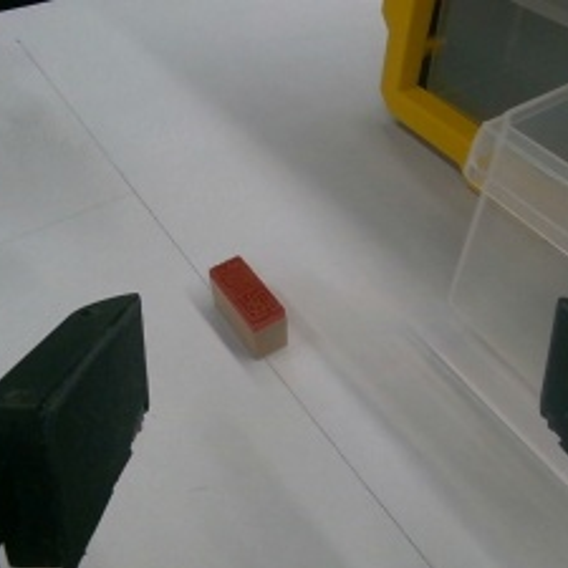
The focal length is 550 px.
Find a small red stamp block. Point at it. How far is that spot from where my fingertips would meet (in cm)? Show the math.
Where the fingertips would meet: at (337, 334), depth: about 11.2 cm
Small red stamp block: at (246, 301), depth: about 21.1 cm
Ahead = object depth - fingertip depth = 21.1 - 11.2 = 9.9 cm
Right of the fingertips: about -2.7 cm
Down from the fingertips: about -0.7 cm
Straight-line distance = sqrt(ahead^2 + right^2 + down^2) = sqrt(9.9^2 + (-2.7)^2 + (-0.7)^2) = 10.3 cm
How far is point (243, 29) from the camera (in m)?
0.400
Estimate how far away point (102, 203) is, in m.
0.278
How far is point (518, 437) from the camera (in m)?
0.203
